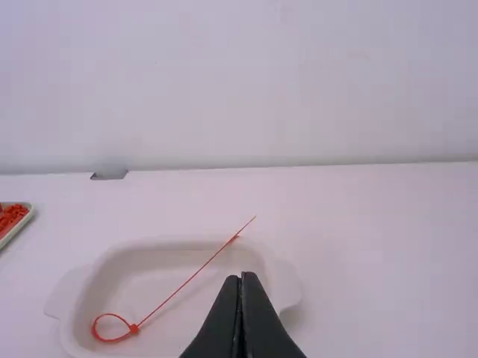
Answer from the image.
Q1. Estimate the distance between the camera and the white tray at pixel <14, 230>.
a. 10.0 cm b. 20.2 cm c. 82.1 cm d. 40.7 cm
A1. d. 40.7 cm

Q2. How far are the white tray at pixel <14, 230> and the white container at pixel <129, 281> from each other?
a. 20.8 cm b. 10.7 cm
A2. a. 20.8 cm

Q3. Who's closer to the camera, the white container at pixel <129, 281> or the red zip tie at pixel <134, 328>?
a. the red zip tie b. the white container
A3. a. the red zip tie

